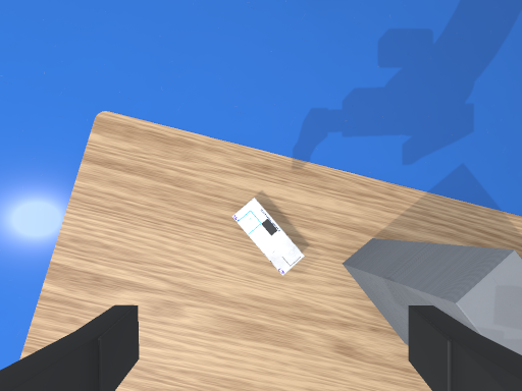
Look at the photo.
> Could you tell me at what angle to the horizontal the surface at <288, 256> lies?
0 deg
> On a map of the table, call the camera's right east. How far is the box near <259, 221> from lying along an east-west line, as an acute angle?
49 deg
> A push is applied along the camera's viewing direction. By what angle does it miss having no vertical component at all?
83 deg
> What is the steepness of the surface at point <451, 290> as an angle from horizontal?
90 deg
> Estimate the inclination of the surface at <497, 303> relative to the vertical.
90 deg
